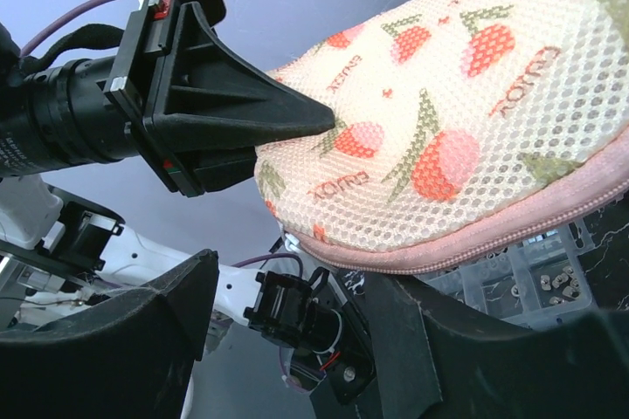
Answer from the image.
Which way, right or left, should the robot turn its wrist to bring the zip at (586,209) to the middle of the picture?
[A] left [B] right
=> [B] right
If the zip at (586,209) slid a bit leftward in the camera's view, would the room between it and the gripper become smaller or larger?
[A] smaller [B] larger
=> [A] smaller
